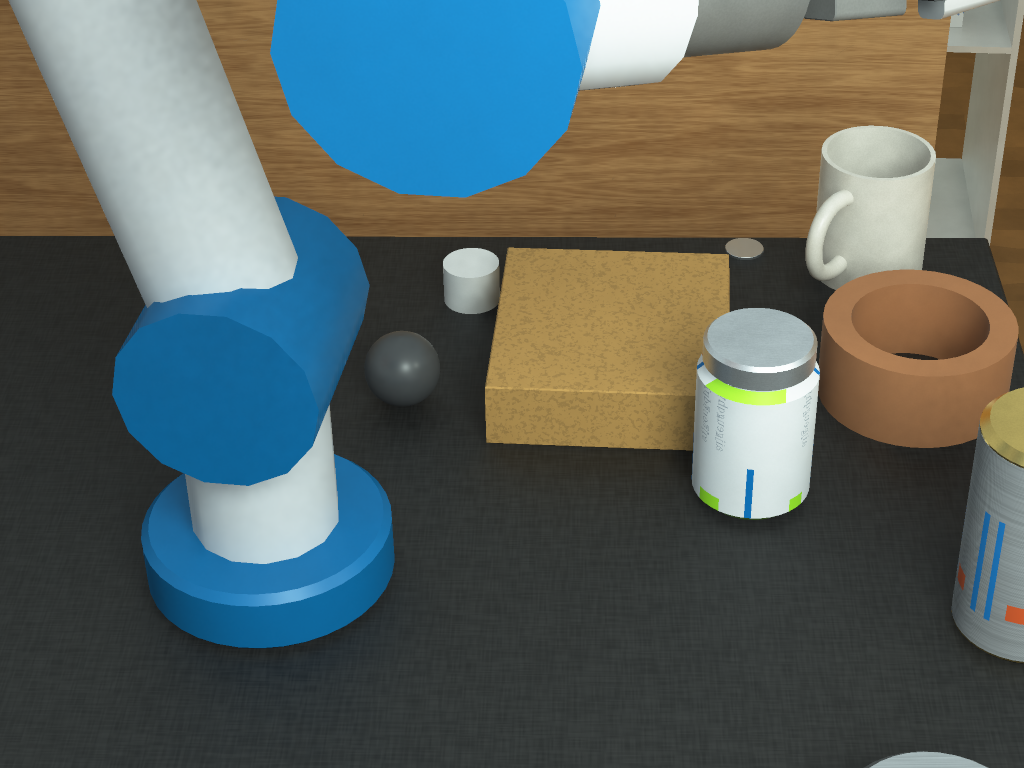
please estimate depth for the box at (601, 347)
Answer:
Maybe 1090 mm.
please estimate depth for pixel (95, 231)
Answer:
Maybe 1566 mm.
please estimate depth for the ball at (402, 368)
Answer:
Maybe 1084 mm.
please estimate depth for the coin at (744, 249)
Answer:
Maybe 1240 mm.
